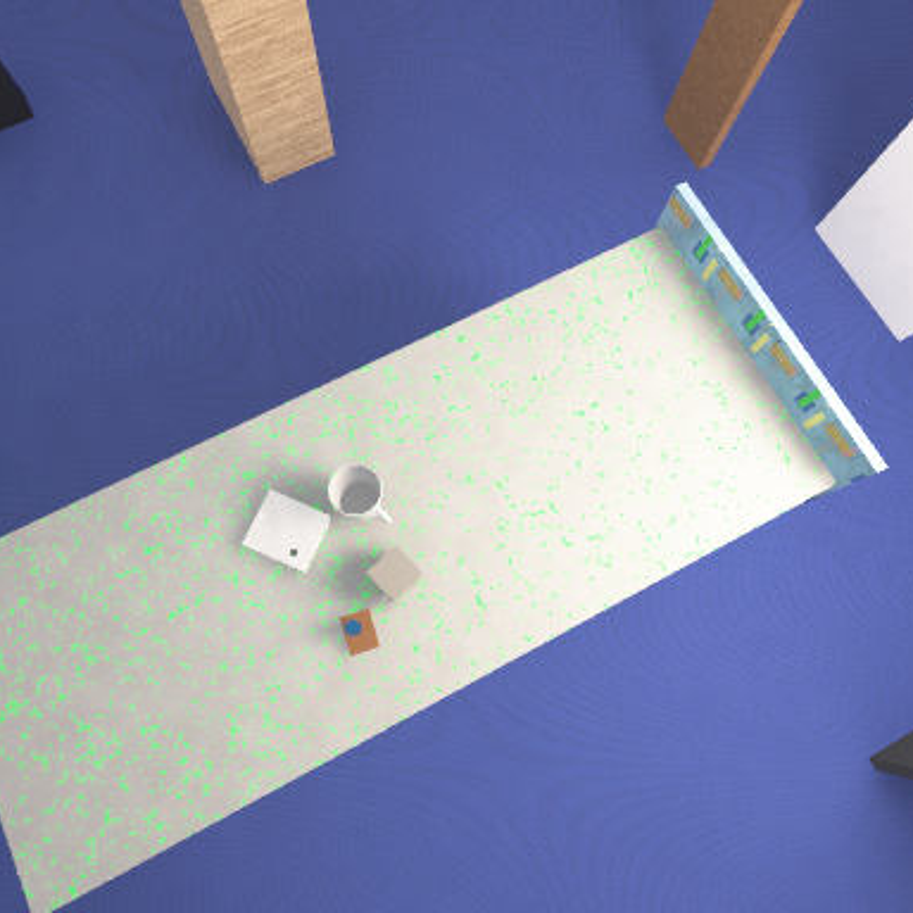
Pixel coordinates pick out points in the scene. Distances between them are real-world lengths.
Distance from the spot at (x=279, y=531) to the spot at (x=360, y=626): 21.2cm
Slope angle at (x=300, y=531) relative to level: 0 deg
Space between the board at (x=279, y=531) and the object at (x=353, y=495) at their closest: 1.9cm
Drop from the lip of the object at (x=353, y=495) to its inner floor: 8.3cm
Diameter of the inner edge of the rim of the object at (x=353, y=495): 8.3cm
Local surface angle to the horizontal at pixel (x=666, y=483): 0 deg
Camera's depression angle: 74 deg
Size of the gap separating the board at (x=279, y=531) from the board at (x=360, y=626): 9.5cm
